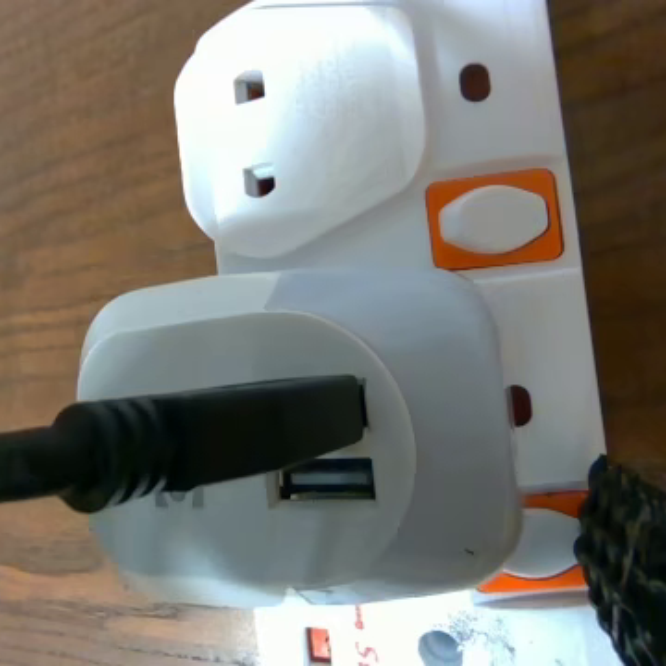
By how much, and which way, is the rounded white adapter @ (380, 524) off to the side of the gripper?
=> right by 0.6 in
